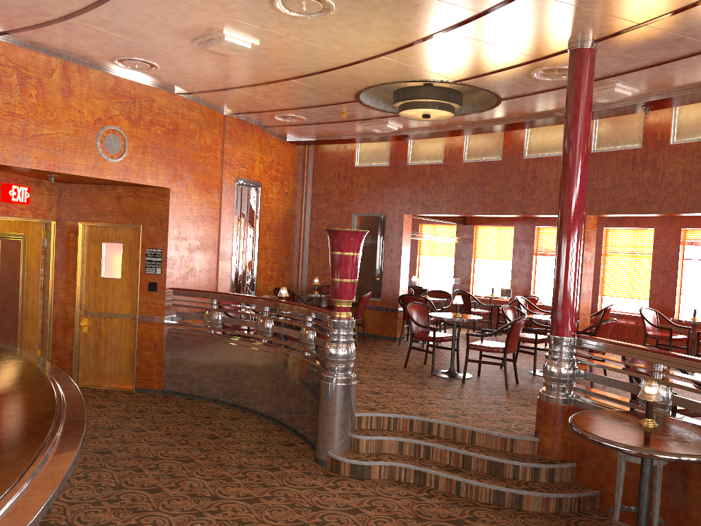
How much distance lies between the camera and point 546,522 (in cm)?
431

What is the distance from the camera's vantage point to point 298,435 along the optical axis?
5.93 m

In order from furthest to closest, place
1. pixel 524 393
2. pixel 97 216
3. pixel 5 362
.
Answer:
pixel 97 216 > pixel 524 393 > pixel 5 362

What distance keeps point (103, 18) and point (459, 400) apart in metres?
4.70

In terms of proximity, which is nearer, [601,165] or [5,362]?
[5,362]

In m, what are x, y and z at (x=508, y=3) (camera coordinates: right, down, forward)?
(1.08, -1.84, 4.15)

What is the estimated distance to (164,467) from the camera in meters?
4.95

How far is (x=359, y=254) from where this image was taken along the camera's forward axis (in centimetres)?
518

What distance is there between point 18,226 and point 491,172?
627cm

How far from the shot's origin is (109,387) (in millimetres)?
7394

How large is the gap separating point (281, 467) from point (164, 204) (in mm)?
3582

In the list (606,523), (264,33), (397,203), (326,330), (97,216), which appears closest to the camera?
(606,523)

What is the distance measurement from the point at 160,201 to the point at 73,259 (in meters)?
1.30

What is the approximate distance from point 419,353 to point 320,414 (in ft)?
12.5

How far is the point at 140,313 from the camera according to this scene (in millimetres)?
7243

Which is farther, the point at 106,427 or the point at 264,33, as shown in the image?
the point at 106,427

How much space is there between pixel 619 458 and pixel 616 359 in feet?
3.02

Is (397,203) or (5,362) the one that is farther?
(397,203)

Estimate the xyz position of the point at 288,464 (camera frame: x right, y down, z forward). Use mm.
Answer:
(-527, 1643, 5164)

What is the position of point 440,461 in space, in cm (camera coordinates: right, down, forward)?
(75, 158, 505)

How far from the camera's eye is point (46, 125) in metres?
5.88

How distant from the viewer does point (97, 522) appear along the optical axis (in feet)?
12.9

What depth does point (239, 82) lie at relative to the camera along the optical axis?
6.65 meters
